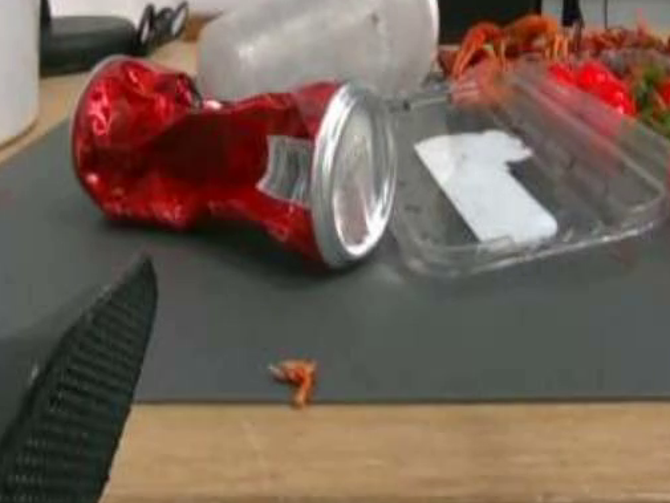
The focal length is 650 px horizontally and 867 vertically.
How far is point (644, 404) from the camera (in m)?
0.176
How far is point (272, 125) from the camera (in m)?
0.246
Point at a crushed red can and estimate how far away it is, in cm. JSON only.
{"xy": [297, 163], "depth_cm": 23.8}
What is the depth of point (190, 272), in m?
0.246
